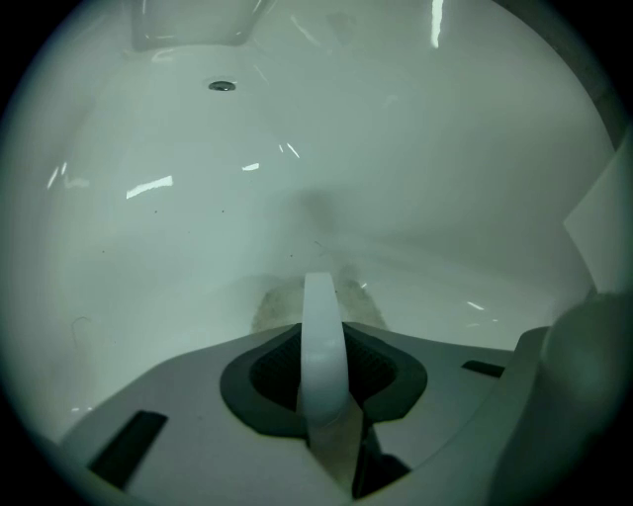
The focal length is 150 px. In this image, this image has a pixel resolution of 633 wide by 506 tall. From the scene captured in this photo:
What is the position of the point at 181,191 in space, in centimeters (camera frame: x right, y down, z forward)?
(-16.5, -7.5, 13.9)

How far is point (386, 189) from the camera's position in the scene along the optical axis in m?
0.195

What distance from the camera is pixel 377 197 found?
19.7cm

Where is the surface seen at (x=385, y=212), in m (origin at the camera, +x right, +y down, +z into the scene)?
(0.098, -0.056, 0.198)

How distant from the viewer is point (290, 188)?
0.202m

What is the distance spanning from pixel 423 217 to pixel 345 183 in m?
0.132

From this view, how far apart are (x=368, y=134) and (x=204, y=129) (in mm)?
261

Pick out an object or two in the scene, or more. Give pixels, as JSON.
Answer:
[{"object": "cloth", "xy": [285, 296]}, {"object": "drain", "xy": [221, 86]}, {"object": "bathtub", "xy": [445, 178]}]

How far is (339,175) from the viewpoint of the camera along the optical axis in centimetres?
20.4

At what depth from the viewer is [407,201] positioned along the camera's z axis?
0.650 feet

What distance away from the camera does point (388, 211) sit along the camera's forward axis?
19.8 centimetres

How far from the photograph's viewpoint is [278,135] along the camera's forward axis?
0.682 feet

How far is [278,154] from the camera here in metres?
0.205
